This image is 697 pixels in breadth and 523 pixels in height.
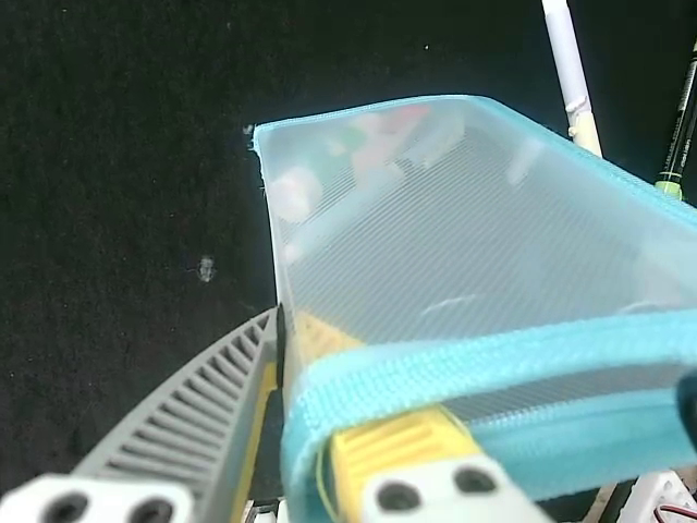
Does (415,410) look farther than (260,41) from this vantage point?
No

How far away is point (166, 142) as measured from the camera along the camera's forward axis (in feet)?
0.92

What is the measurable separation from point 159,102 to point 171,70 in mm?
19

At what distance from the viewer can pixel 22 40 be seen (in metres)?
0.28

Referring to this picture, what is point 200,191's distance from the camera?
0.28 m

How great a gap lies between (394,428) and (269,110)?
0.23 m

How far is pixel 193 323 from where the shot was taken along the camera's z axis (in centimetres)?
28.4

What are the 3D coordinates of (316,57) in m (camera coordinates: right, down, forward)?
(-0.011, -0.111, 0.278)

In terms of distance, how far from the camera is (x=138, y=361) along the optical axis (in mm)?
287

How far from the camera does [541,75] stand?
0.28 metres

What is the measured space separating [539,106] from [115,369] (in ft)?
0.94

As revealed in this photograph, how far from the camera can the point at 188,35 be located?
0.908 ft

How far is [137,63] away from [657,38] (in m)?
0.29

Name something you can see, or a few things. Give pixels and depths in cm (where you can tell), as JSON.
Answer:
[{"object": "white pen", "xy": [566, 64], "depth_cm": 28.0}, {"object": "marker", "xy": [681, 124], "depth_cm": 28.5}, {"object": "pouch", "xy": [457, 239]}]

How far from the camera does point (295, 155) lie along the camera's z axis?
0.864 feet

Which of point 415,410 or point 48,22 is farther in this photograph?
point 48,22

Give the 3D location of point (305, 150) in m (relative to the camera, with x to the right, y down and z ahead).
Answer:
(-0.016, -0.056, 0.264)
